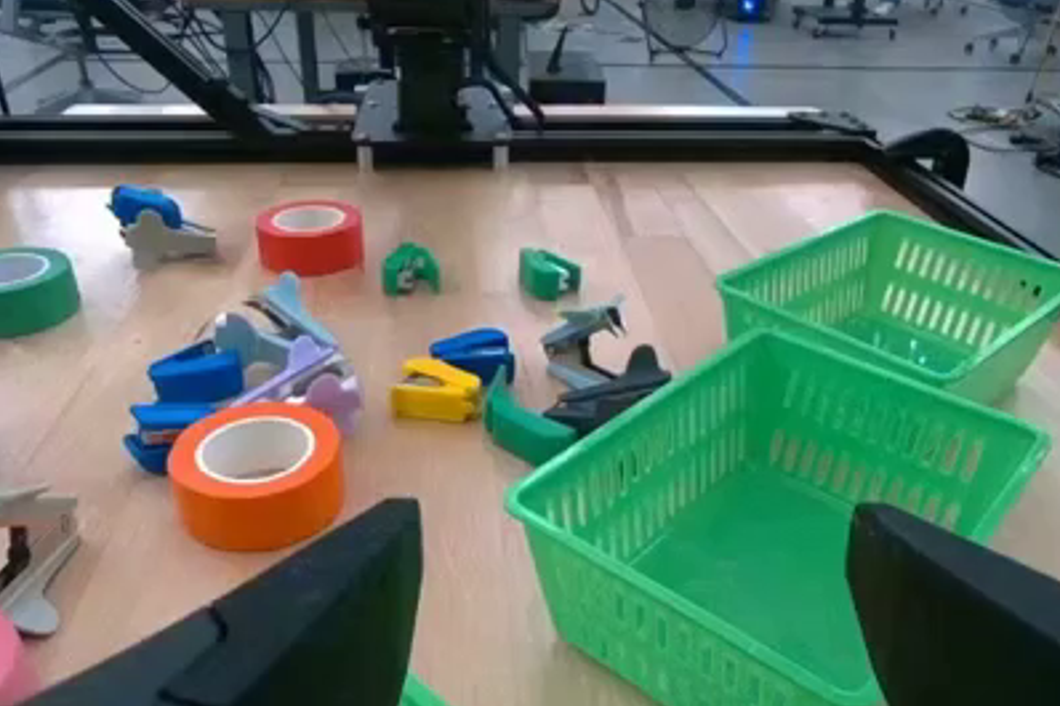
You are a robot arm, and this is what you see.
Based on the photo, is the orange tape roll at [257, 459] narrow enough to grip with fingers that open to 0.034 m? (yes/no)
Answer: no
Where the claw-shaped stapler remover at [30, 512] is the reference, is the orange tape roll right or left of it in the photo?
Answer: right
